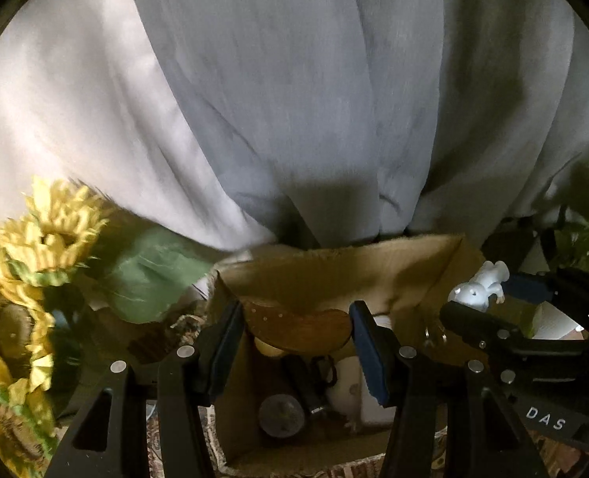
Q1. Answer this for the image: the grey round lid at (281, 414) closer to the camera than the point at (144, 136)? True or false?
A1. False

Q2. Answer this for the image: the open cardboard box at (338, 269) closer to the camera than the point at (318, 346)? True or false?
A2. False

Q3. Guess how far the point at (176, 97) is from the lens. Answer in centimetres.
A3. 17.2 centimetres

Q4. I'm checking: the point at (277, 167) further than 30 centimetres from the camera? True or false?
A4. False

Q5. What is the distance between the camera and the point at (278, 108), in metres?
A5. 0.117 metres

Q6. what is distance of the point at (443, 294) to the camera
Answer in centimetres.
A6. 22.8 centimetres

